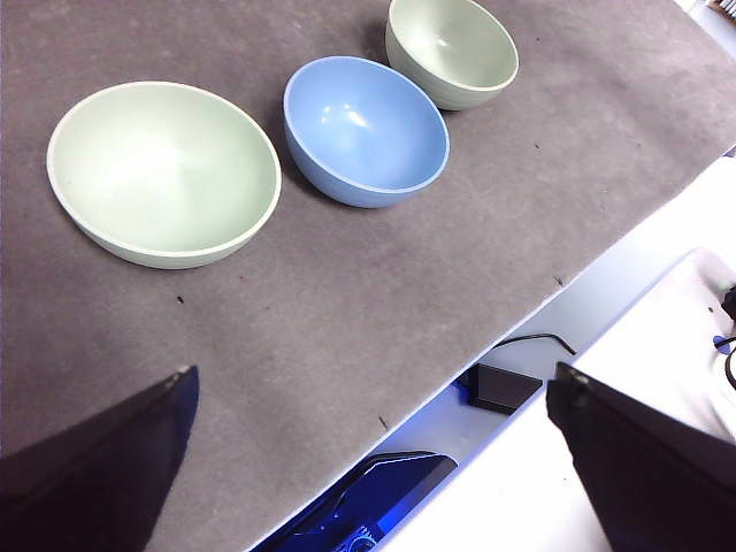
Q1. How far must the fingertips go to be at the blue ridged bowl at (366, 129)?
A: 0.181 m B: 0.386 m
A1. B

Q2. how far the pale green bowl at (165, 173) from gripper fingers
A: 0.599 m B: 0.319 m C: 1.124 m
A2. B

